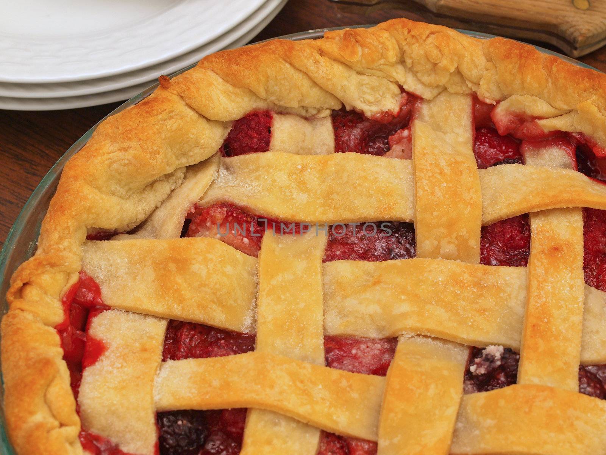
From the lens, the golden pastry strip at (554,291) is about 287 mm away.
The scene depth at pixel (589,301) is 291 mm.
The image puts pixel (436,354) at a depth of 284 mm.
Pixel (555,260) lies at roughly 293 mm from the camera.
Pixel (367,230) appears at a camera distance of 314 mm.
